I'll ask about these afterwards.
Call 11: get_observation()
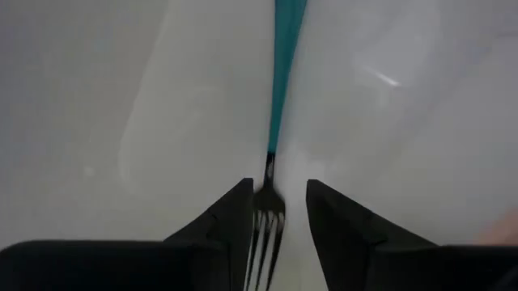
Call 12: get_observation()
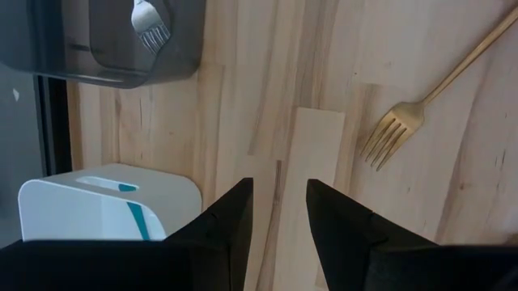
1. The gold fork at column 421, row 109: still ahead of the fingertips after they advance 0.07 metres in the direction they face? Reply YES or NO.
YES
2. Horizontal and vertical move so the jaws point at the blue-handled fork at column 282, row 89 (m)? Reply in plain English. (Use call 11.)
Aligning the claw with the blue-handled fork at column 282, row 89 in the gripper's frame takes 0.000 metres to the left and 0.040 metres up.
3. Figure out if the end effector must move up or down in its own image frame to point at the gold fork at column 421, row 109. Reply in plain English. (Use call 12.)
Seen from the hand camera, aiming at the gold fork at column 421, row 109 calls for a shift up.
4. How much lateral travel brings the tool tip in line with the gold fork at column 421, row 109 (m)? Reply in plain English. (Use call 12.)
Compared with the fingertips, the gold fork at column 421, row 109 sits off to the side by 0.119 metres to the right.
